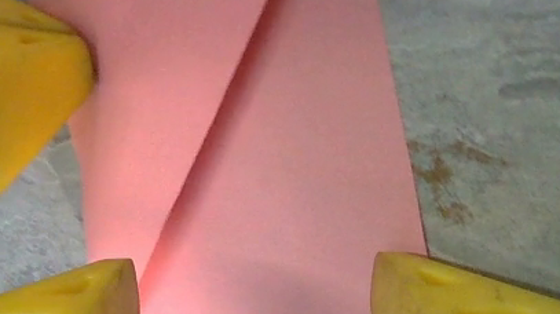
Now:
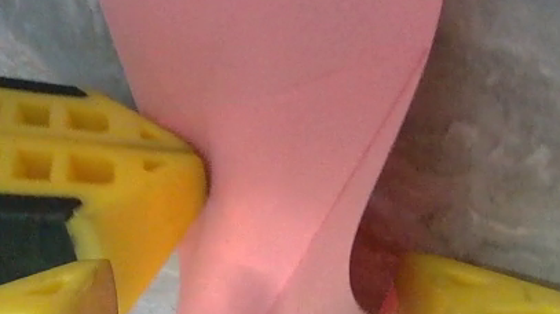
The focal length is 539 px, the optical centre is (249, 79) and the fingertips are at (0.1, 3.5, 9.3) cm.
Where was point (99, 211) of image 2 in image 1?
out of view
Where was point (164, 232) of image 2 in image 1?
[43, 105]
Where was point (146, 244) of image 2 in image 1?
[22, 113]
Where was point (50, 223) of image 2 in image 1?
out of view
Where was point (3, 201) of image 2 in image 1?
out of view
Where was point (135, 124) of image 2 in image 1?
[18, 9]
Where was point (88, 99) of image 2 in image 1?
out of view
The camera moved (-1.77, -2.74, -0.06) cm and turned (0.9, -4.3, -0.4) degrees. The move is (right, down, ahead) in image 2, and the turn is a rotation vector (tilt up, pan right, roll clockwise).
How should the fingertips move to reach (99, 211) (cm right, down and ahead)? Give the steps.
In image 1: out of view, so can't triangulate
Depth ≈ 10.6 cm
Right of the camera = (x - centre x) * depth / focal length = (99 - 249) * 10.6 / 539 = -2.9 cm
Down from the camera = (y - centre y) * depth / focal length = (211 - 79) * 10.6 / 539 = 2.6 cm
Offset = (right, down, depth) - fingertips = (-2.9, 2.6, 10.6) - (0.1, 3.5, 9.3) = (-3.0, -0.9, 1.3) cm
Between the fingers? no
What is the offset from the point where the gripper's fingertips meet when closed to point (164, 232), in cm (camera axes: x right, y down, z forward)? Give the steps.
In image 1: (43, 105)
Lens distortion: small
Corrected for the turn = (43, 105) rotated by (-0.9, 4.3, 0.4) degrees = (88, 111)
Parallax in y = 111 - 232 = -121 px
Pixels from centre = 111 - 79 = 32 px
Depth = (focal length * move down - pixels from centre * move ahead) / parallax = (539 * (-2.74) - 32 * (-0.06)) / (-121) = (-1476.86 - (-1.92)) / (-121) = -1474.94 / (-121) = 12.2 cm
Right of the camera = (x - centre x) * depth / focal length = (164 - 249) * 12.2 / 539 = -1.9 cm
Down from the camera = (y - centre y) * depth / focal length = (232 - 79) * 12.2 / 539 = 3.5 cm
Offset = (right, down, depth) - fingertips = (-1.9, 3.5, 12.2) - (0.1, 3.5, 9.3) = (-2.0, 0.0, 2.9) cm
Between the fingers? no
